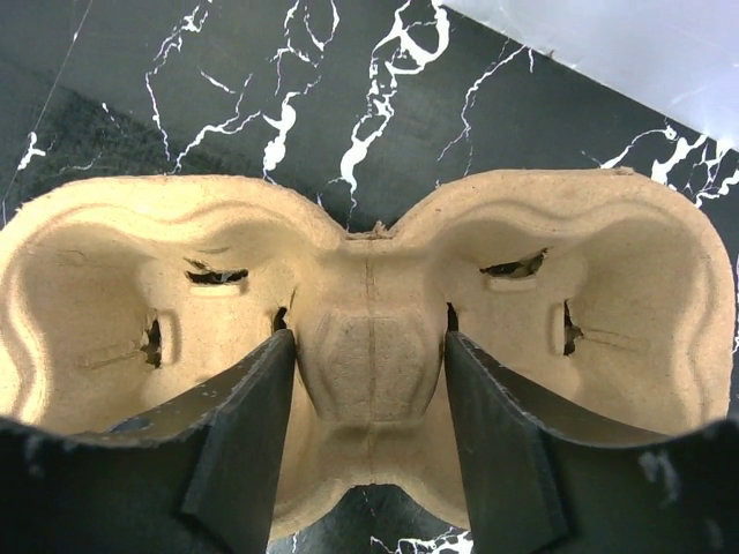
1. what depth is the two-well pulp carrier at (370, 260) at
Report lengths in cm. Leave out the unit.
12.5
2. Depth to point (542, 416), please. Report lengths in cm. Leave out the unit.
7.9
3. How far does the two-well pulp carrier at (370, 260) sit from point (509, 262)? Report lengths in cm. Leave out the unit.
5.6
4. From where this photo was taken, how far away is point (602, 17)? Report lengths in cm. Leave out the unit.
16.8
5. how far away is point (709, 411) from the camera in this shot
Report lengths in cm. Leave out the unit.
12.9
